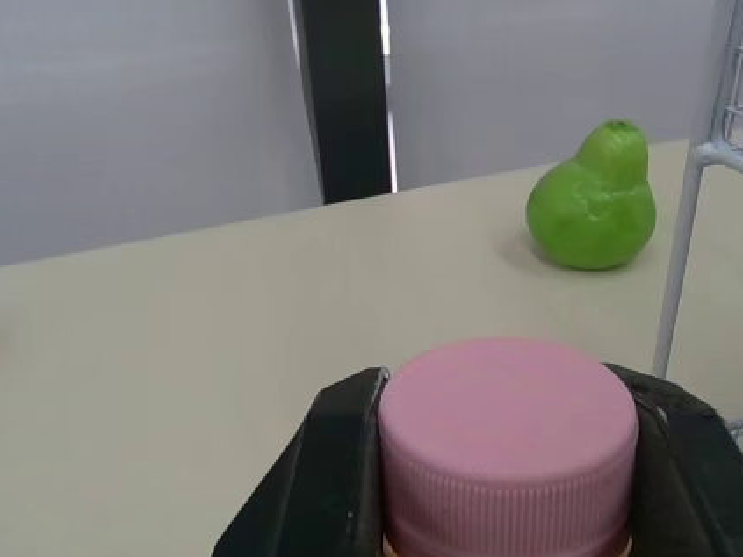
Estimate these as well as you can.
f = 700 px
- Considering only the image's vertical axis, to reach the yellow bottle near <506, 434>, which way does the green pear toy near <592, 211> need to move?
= down
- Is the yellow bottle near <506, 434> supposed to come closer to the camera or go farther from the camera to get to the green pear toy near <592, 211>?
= farther
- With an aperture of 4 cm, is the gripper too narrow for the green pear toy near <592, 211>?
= Yes.
